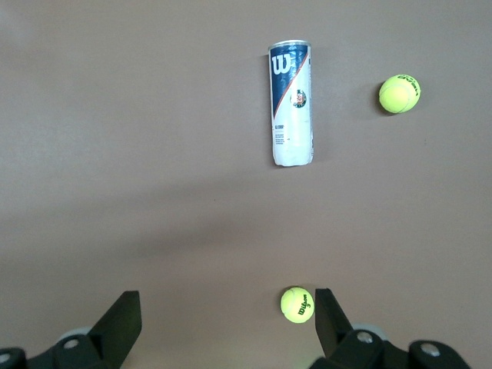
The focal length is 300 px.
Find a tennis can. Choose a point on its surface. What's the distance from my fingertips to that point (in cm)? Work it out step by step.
Where the fingertips would meet: at (228, 294), depth: about 16.4 cm
Tennis can: at (291, 104), depth: about 50.8 cm
Forward = object depth - fingertip depth = 50.8 - 16.4 = 34.4 cm
Right of the fingertips: about 8.6 cm
Down from the fingertips: about -19.9 cm
Distance = sqrt(forward^2 + right^2 + down^2) = sqrt(34.4^2 + 8.6^2 + (-19.9)^2) = 40.7 cm
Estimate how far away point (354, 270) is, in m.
0.635
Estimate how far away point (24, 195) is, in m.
0.628
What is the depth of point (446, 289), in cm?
63.6
